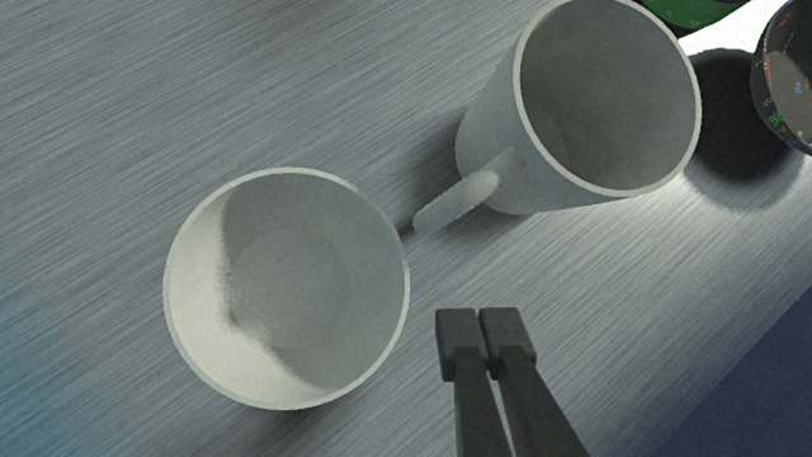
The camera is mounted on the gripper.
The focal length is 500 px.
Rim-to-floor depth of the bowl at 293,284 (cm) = 4 centimetres
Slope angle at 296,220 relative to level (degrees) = 44°
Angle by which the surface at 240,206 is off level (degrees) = 68°
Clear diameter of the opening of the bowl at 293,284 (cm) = 8 centimetres
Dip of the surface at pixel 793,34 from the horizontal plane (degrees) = 44°
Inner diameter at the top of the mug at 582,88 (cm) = 7 centimetres
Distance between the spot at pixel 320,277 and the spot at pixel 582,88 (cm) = 15 centimetres
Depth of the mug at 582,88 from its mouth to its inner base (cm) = 8 centimetres
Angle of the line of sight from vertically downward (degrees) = 16°
